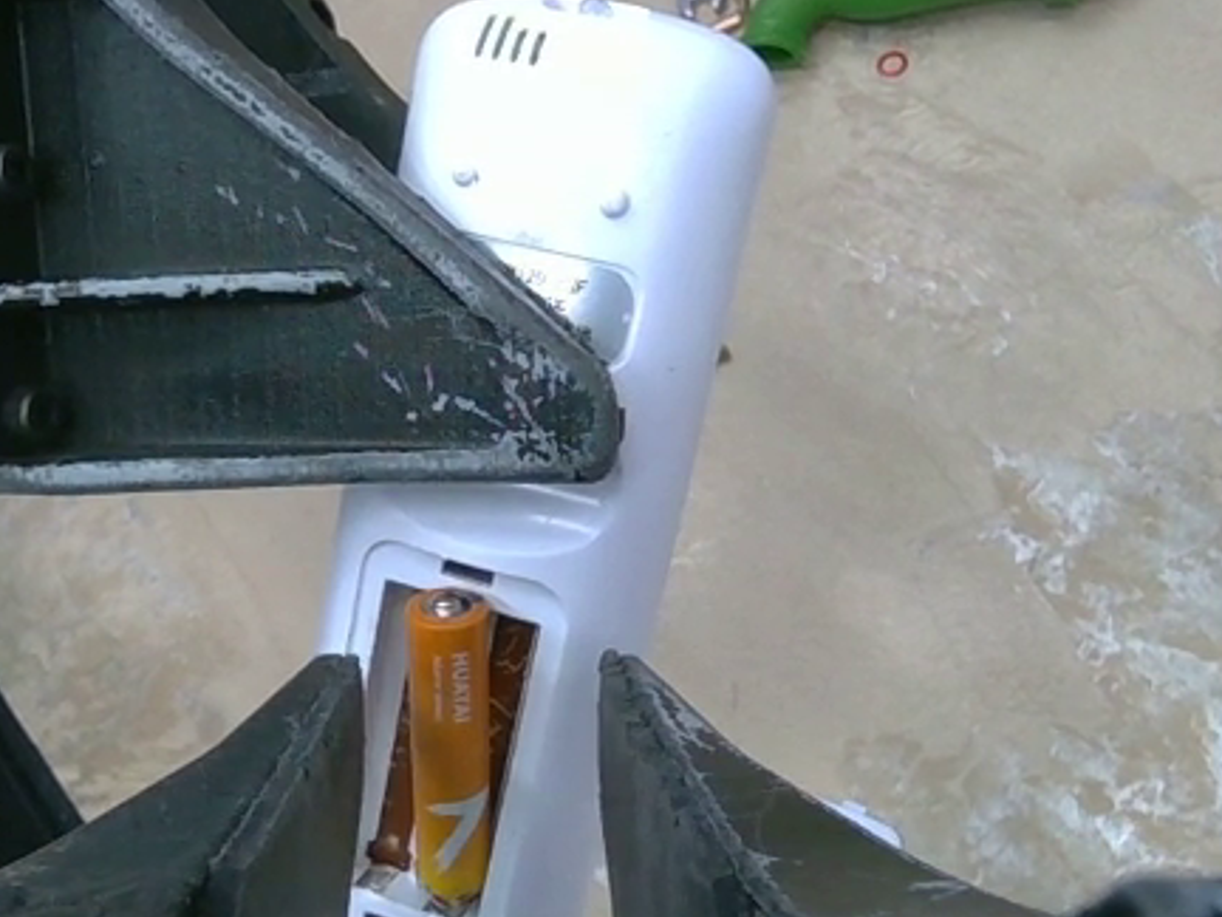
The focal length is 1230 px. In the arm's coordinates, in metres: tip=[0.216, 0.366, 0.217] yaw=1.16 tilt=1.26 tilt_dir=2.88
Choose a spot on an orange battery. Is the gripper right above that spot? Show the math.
Orange battery: pixel (445, 609)
Where the gripper would land: (500, 699)
Error right in the picture ≈ -0.005 m
Error up in the picture ≈ 0.011 m
Picture right, in the arm's axes = (cos(yaw), sin(yaw)) = (cos(1.16), sin(1.16)) = (0.399, 0.917)
Picture up, in the arm's axes = (-sin(yaw), cos(yaw)) = (-0.917, 0.399)
Move = error right * picture right + error up * picture up = -0.005 * (0.399, 0.917) + 0.011 * (-0.917, 0.399) = (-0.012, 0.000) m
Target = tip + move = (0.216, 0.366) + (-0.012, 0.000) = (0.204, 0.366) m
Distance to move = sqrt((-0.012)^2 + 0.000^2) = 0.012 m
Lined up (within 0.02 m)? 0.012 < 0.02, so yes
